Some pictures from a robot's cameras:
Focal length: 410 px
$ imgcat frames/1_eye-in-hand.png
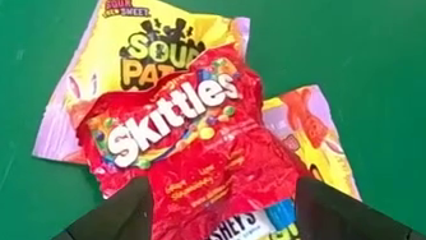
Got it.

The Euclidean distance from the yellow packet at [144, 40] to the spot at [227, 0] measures 5.4 centimetres.
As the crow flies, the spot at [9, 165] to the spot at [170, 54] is 7.7 centimetres.
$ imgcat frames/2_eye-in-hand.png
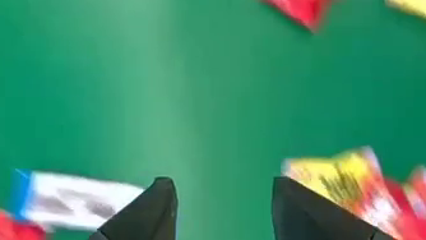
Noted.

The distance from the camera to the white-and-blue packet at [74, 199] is 25.6 centimetres.
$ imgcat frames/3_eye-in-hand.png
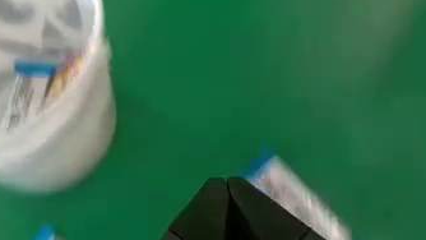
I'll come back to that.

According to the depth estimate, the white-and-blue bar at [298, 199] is 27.7 centimetres from the camera.
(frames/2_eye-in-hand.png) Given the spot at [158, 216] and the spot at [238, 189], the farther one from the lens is the spot at [238, 189].
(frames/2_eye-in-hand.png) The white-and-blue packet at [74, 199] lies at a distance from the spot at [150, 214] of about 19.4 centimetres.
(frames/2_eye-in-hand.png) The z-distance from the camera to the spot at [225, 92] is 32.2 centimetres.
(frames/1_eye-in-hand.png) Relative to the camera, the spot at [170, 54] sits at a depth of 17.3 centimetres.
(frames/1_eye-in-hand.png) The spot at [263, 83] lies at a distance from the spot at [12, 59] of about 11.2 centimetres.
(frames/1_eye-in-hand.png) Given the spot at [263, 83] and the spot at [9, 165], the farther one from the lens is the spot at [263, 83].
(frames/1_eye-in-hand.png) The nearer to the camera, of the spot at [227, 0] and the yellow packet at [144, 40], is the yellow packet at [144, 40].
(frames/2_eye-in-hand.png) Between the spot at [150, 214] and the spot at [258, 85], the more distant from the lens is the spot at [258, 85].
